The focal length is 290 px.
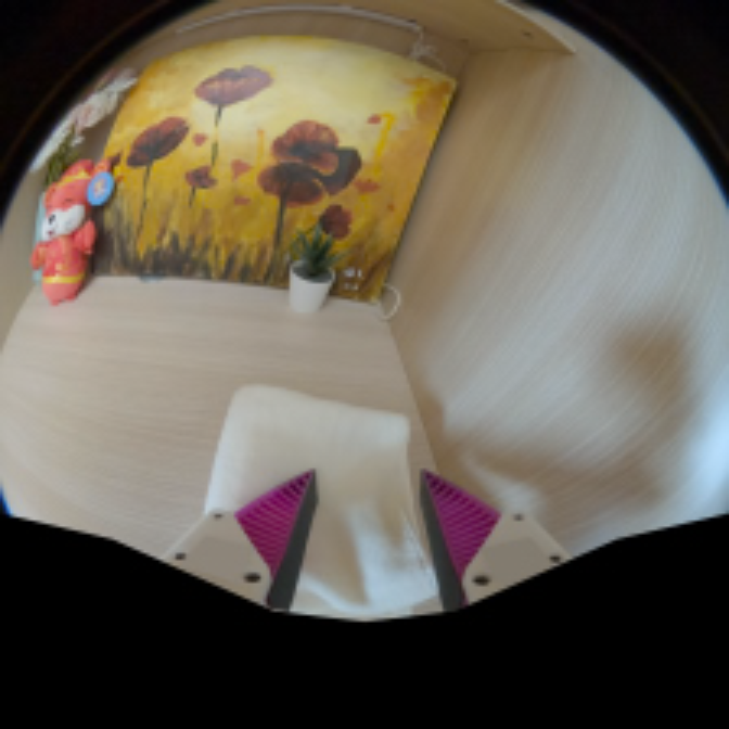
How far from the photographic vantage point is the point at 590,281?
0.430 feet

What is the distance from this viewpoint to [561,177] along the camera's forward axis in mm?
136

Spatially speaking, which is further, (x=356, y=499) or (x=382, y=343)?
(x=382, y=343)

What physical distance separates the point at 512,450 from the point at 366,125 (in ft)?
1.26

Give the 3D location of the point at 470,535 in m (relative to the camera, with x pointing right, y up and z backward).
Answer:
(0.040, -0.065, -0.088)

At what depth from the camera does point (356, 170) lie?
0.30 meters

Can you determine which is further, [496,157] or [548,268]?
[496,157]

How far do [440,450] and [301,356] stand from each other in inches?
7.29

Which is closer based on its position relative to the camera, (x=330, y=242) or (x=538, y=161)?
(x=538, y=161)

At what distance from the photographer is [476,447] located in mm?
228

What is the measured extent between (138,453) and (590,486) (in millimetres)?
342

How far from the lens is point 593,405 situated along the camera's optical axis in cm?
12.8

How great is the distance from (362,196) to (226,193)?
0.584 feet

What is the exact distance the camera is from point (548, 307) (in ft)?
0.55

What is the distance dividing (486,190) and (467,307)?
12.4cm

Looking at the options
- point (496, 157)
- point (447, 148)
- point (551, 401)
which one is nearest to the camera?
point (551, 401)

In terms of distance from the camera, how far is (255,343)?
1.013 ft

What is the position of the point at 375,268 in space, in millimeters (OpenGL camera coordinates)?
(16, 138, -397)

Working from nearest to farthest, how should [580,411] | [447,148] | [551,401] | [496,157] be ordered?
[580,411]
[551,401]
[496,157]
[447,148]

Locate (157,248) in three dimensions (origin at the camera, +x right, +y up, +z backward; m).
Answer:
(-0.289, 0.160, -0.292)

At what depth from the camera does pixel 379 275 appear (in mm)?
405

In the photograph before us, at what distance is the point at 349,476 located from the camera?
0.22m

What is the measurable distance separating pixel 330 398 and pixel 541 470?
21.2 cm
